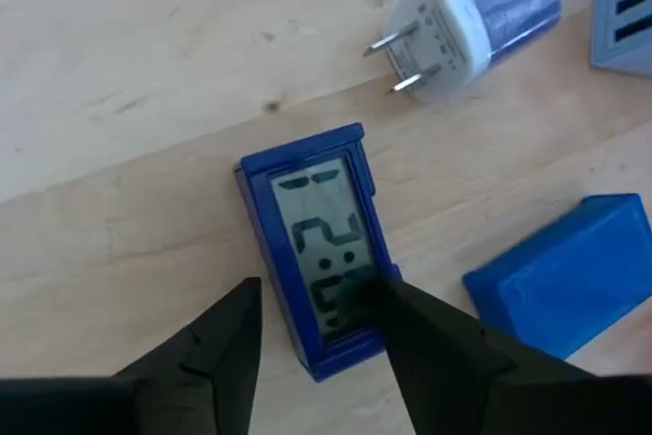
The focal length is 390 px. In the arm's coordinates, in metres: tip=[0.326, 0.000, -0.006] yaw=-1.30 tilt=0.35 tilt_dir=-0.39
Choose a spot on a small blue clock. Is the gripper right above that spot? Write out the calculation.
Small blue clock: pixel (320, 261)
Where the gripper would land: (318, 289)
Offset right in the image ≈ -0.003 m
Offset up in the image ≈ 0.009 m
Image right, in the arm's axes = (cos(yaw), sin(yaw)) = (cos(-1.30), sin(-1.30)) = (0.267, -0.964)
Image up, in the arm's axes = (-sin(yaw), cos(yaw)) = (0.964, 0.267)
Move = offset right × image right + offset up × image up = -0.003 × (0.267, -0.964) + 0.009 × (0.964, 0.267) = (0.008, 0.005) m
Goal = tip + move = (0.326, 0.000) + (0.008, 0.005) = (0.334, 0.005) m
Distance to move = √(0.008² + 0.005²) = 0.009 m
Lined up (within 0.02 m)? 0.009 < 0.02, so yes
